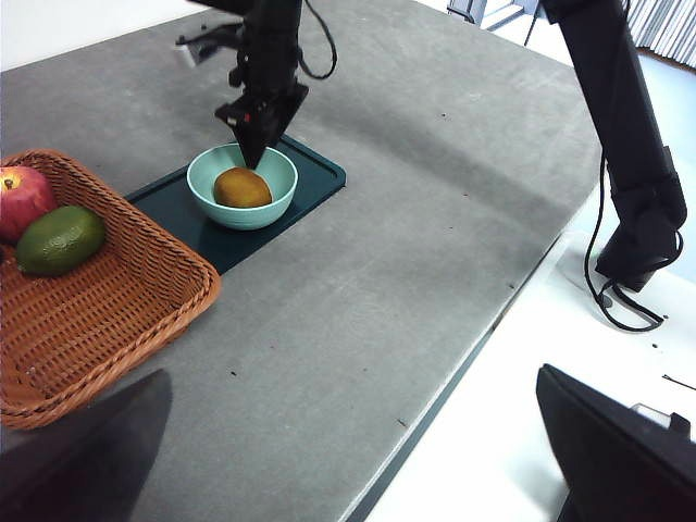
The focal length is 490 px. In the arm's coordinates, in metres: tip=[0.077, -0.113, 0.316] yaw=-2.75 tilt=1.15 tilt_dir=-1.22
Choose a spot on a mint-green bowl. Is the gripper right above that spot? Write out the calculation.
Mint-green bowl: pixel (234, 218)
Going straight down, the gripper lands: below the image
Offset right in the image ≈ -0.114 m
Offset up in the image ≈ 0.349 m
Image right, in the arm's axes = (cos(yaw), sin(yaw)) = (cos(-2.75), sin(-2.75)) = (-0.924, -0.382)
Image up, in the arm's axes = (-sin(yaw), cos(yaw)) = (0.382, -0.924)
Move = offset right × image right + offset up × image up = -0.114 × (-0.924, -0.382) + 0.349 × (0.382, -0.924) = (0.239, -0.279) m
Target = tip + move = (0.077, -0.113) + (0.239, -0.279) = (0.316, -0.392) m
Length of the move = √(0.239² + (-0.279)²) = 0.367 m
Lined up (within 0.02 m)? 0.367 ≥ 0.02, so no
